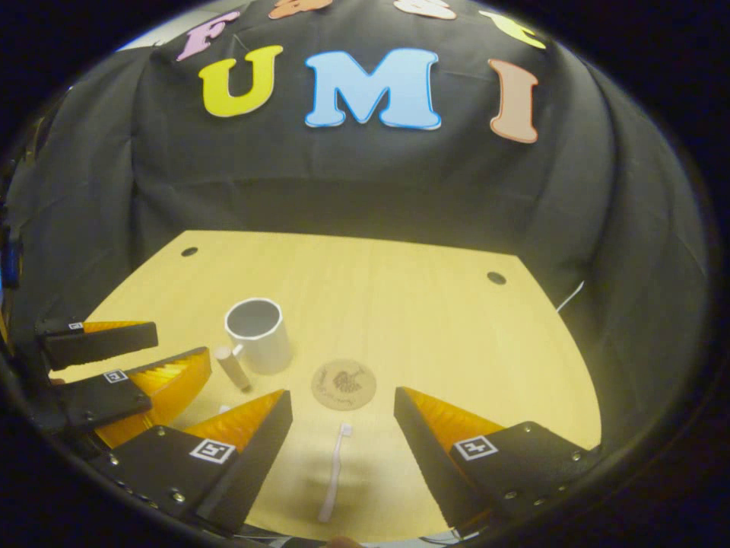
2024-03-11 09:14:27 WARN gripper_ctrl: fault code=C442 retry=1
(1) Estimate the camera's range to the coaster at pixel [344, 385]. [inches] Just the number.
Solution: 12.0
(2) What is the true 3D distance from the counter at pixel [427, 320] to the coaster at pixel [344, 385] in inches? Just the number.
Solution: 8.2
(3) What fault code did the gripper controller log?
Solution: Fault code C442
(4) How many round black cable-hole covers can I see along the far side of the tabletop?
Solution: Two of them
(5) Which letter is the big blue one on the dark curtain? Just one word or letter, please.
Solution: M
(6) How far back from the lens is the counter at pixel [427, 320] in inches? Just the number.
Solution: 17.0
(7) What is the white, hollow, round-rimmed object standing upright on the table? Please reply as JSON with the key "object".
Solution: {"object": "mug"}
